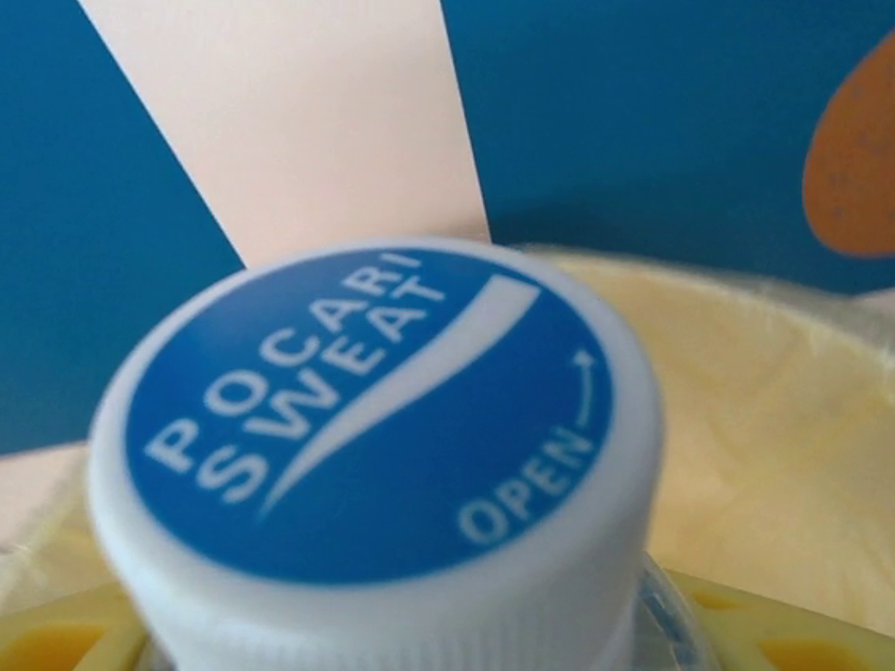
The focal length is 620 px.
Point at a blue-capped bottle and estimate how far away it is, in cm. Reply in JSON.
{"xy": [376, 460], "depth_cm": 5.5}
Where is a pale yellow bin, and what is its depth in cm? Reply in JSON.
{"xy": [793, 496], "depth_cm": 19.5}
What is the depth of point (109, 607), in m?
0.07
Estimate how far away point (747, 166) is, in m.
0.28
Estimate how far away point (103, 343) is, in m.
0.36
